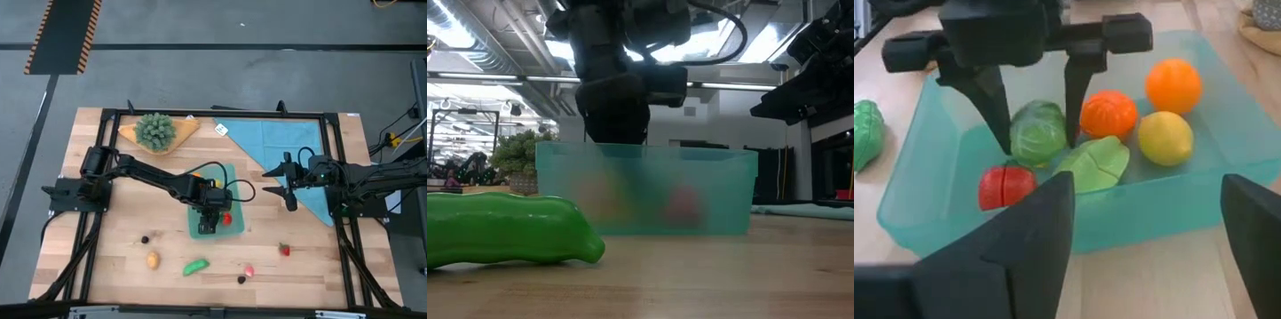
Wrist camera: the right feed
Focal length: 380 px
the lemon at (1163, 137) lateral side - right
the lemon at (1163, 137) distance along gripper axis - 17.8 cm
